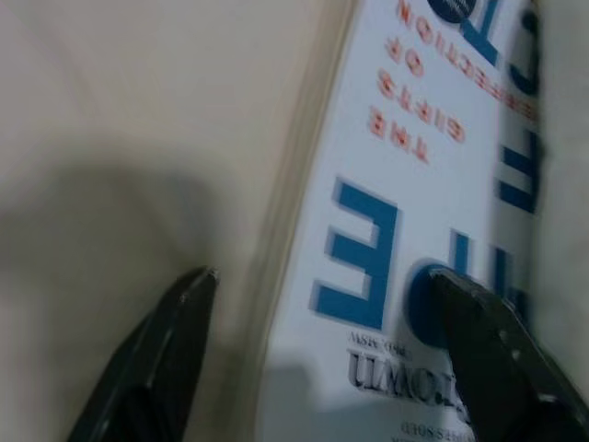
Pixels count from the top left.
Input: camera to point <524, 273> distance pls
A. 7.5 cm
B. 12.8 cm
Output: B
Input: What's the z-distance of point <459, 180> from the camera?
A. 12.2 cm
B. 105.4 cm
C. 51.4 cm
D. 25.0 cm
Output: A
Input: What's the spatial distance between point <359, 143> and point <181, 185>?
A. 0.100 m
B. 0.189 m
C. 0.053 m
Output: C
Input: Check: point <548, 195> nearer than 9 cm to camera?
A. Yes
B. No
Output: B
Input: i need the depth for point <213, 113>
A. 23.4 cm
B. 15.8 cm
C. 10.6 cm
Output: C
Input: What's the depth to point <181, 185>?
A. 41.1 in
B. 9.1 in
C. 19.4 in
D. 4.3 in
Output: D
